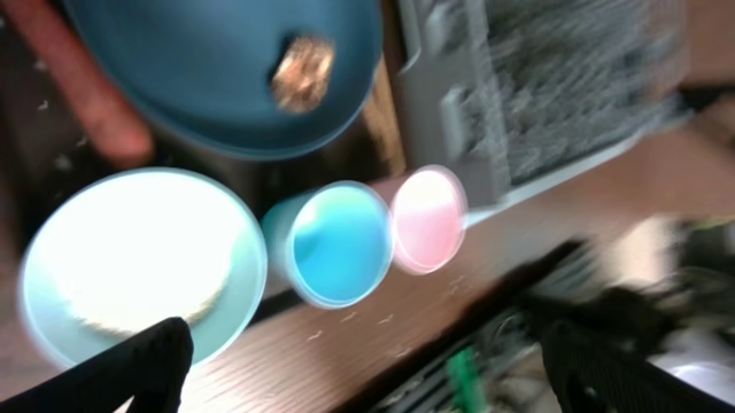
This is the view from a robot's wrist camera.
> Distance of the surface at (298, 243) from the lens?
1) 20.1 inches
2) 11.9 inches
2) 11.9 inches
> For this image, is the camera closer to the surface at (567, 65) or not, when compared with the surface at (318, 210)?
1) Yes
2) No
2) No
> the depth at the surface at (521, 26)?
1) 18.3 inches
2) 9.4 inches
1) 18.3 inches
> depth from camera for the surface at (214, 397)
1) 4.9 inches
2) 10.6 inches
2) 10.6 inches
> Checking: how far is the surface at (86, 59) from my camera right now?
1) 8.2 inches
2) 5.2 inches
1) 8.2 inches
